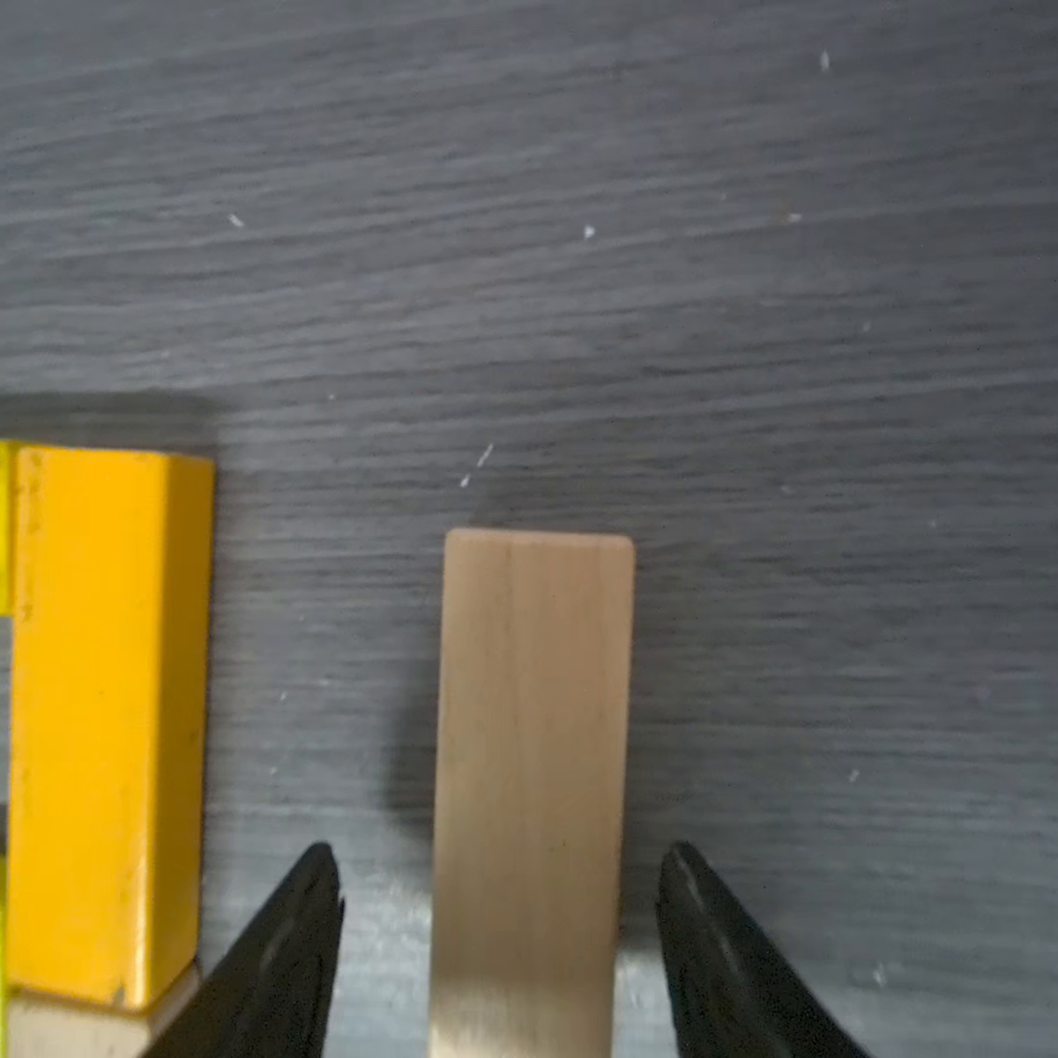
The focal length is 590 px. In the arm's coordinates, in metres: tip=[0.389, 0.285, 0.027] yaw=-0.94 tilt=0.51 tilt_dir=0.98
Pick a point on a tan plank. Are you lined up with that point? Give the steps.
Tan plank: at (529, 779)
Spot straight below the gripper: (518, 870)
Gap right in the picture: about 0.002 m
Gap up in the picture: about 0.017 m
Picture right, in the arm's axes = (cos(yaw), sin(yaw)) = (cos(-0.94), sin(-0.94)) = (0.590, -0.808)
Picture up, in the arm's axes = (-sin(yaw), cos(yaw)) = (0.808, 0.590)
Move = gap right * picture right + gap up * picture up = 0.002 * (0.590, -0.808) + 0.017 * (0.808, 0.590) = (0.015, 0.008) m
Goal = tip + move = (0.389, 0.285) + (0.015, 0.008) = (0.404, 0.293) m
Length of the move = sqrt(0.015^2 + 0.008^2) = 0.017 m
Lined up (within 0.02 m)? 0.017 < 0.02, so yes
